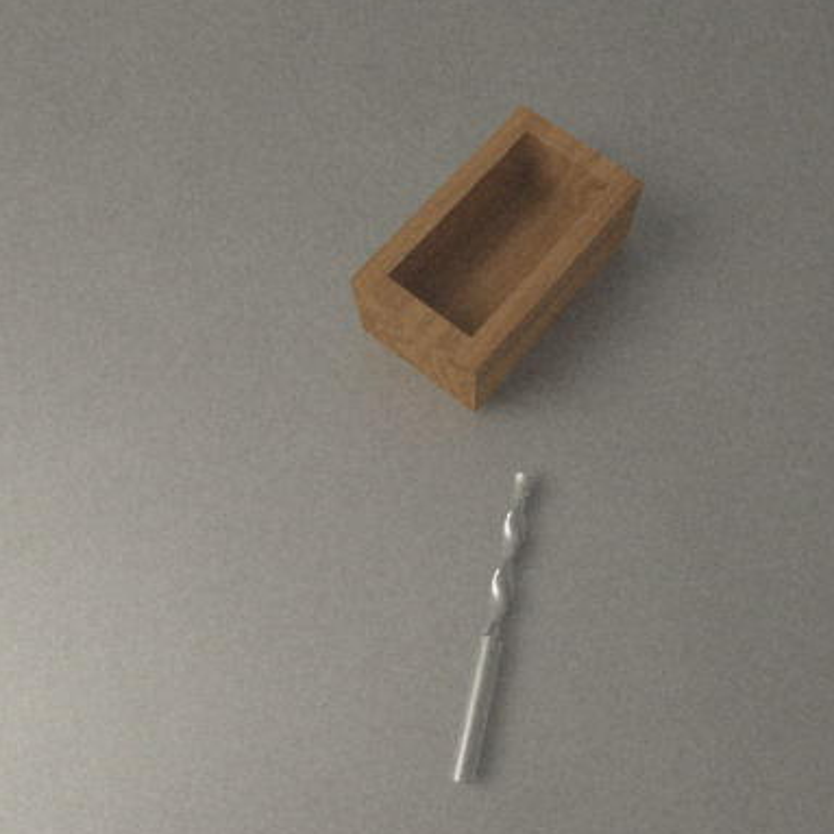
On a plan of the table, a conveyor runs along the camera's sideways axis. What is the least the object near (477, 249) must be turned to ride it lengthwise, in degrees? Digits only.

50

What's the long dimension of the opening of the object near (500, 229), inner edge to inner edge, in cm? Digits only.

6.6

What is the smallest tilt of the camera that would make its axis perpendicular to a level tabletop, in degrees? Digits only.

21

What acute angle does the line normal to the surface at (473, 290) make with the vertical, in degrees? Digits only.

0

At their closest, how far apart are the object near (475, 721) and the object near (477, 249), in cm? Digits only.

2.3

